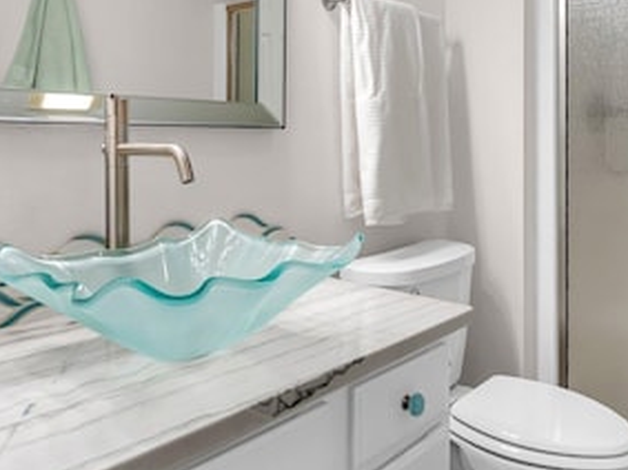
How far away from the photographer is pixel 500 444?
54.0 inches

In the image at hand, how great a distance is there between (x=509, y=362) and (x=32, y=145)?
1.52 m

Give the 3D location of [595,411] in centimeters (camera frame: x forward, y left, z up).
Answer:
(144, -67, -41)

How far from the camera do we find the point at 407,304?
1089mm

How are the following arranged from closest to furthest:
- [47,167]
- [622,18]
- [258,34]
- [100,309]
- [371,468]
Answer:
[100,309]
[371,468]
[47,167]
[258,34]
[622,18]

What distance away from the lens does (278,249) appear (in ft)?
3.56

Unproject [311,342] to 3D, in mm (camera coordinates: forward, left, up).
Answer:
(924, -5, -148)

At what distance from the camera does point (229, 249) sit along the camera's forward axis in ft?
3.79

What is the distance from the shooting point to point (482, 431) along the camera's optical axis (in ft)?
4.63

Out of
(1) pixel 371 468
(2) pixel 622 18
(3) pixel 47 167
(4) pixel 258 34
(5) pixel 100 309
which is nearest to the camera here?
(5) pixel 100 309

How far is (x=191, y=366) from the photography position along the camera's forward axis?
847mm

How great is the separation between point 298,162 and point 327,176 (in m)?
0.11

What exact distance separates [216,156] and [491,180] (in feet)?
3.18

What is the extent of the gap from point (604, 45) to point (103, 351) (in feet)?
5.27

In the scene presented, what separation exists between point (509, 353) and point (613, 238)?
19.5 inches

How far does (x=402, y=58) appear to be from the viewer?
64.0 inches

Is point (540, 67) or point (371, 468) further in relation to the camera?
point (540, 67)

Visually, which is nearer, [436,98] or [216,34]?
[216,34]

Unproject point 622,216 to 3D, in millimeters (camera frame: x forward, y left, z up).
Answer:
(1775, -951, 57)

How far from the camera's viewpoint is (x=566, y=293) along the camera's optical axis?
1.91 meters

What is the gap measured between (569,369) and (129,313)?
1593 mm

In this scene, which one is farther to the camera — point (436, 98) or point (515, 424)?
point (436, 98)

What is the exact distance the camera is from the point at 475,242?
1.99m
